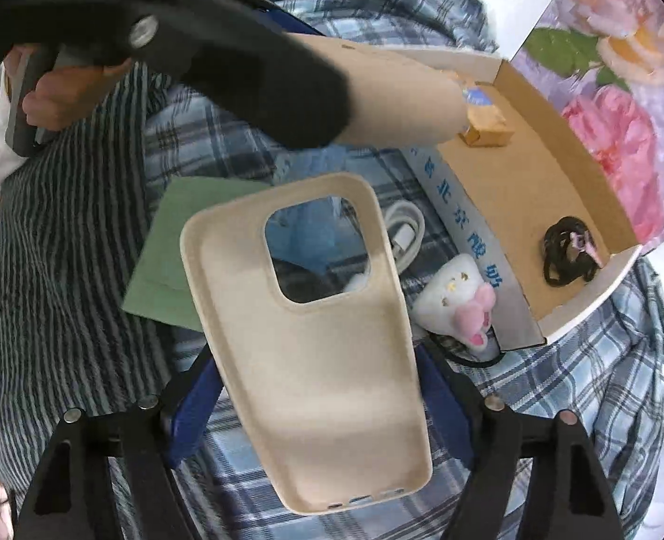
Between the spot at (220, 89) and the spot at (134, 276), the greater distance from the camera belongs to the spot at (134, 276).
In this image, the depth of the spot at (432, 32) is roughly 0.27 metres.
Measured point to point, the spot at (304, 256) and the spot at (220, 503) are 0.14 metres apart.
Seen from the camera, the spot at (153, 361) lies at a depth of 0.12 metres.
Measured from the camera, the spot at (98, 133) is 0.16 metres away.
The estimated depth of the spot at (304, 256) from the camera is 0.14 metres.
